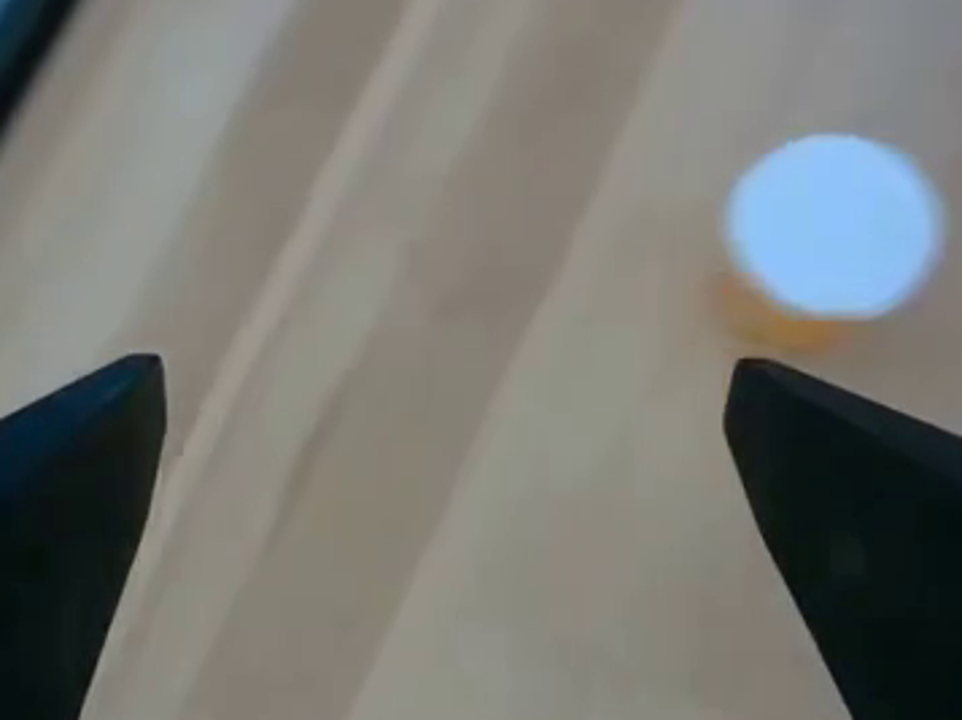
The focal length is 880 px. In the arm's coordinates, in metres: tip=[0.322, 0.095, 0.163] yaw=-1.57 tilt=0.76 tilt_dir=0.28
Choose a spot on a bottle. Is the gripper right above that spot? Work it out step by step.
Bottle: at (831, 230)
Where the gripper would land: (544, 526)
Gap right in the image ≈ 0.077 m
Gap up in the image ≈ 0.060 m
Image right, in the arm's axes = (cos(yaw), sin(yaw)) = (cos(-1.57), sin(-1.57)) = (0.001, -1.000)
Image up, in the arm's axes = (-sin(yaw), cos(yaw)) = (1.000, 0.001)
Move = gap right * image right + gap up * image up = 0.077 * (0.001, -1.000) + 0.060 * (1.000, 0.001) = (0.060, -0.077) m
Target = tip + move = (0.322, 0.095) + (0.060, -0.077) = (0.382, 0.018) m
Length of the move = sqrt(0.060^2 + (-0.077)^2) = 0.098 m
Lined up (within 0.02 m)? 0.098 >= 0.02, so no
